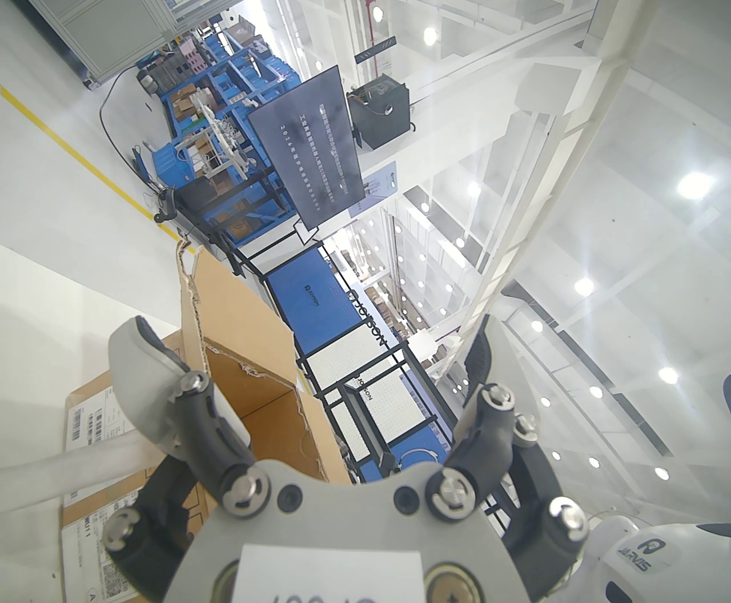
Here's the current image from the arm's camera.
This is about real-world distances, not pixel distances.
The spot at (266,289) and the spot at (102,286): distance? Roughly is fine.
I get 3.1 m.
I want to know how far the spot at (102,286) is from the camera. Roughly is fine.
The spot at (102,286) sits about 1.2 m away.
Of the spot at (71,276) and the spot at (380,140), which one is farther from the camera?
I'd go with the spot at (380,140).
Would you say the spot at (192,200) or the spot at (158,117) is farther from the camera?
That's the spot at (158,117).
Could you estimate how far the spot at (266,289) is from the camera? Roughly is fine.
That's 4.3 m.
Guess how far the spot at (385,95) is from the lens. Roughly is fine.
Depth: 3.3 m.
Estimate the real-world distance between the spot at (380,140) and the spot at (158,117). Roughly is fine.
approx 3.3 m
